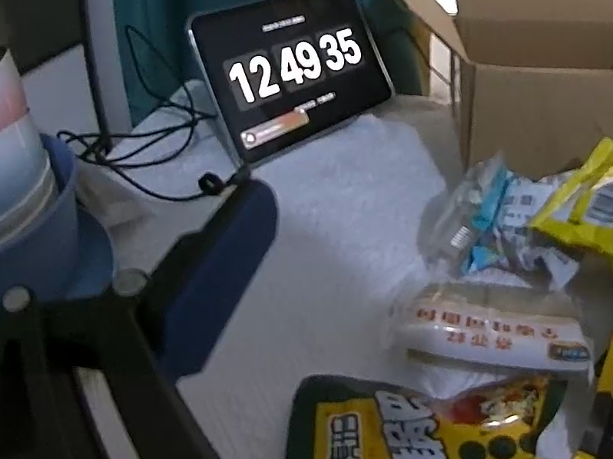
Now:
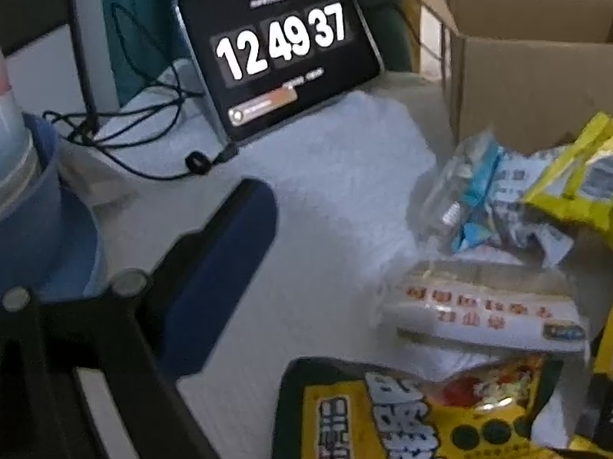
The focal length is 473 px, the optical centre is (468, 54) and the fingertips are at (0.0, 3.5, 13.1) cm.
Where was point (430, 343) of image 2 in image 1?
[439, 363]
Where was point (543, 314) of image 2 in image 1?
[549, 335]
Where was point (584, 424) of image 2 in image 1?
[587, 441]
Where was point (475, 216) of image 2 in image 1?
[484, 240]
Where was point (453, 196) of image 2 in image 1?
[463, 220]
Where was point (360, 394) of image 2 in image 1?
[371, 411]
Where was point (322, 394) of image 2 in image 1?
[334, 411]
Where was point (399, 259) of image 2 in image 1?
[409, 281]
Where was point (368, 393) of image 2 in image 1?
[378, 410]
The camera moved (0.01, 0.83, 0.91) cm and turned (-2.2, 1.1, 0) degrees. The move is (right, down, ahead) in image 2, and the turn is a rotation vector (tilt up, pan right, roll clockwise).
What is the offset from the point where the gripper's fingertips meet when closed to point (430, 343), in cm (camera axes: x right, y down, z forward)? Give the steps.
In image 1: (439, 363)
Lens distortion: too large to triangulate
Depth ~ 25.1 cm
Right of the camera ~ -2.4 cm
Down from the camera ~ 17.8 cm
Offset = (right, down, depth) - fingertips = (-2.4, 17.8, 25.1) - (0.0, 3.5, 13.1) = (-2.4, 14.3, 12.0) cm
Between the fingers? no
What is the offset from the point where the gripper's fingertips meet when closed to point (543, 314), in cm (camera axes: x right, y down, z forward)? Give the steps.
In image 1: (549, 335)
Lens distortion: too large to triangulate
Depth ~ 24.3 cm
Right of the camera ~ 4.4 cm
Down from the camera ~ 15.1 cm
Offset = (right, down, depth) - fingertips = (4.4, 15.1, 24.3) - (0.0, 3.5, 13.1) = (4.4, 11.6, 11.2) cm
Between the fingers? no
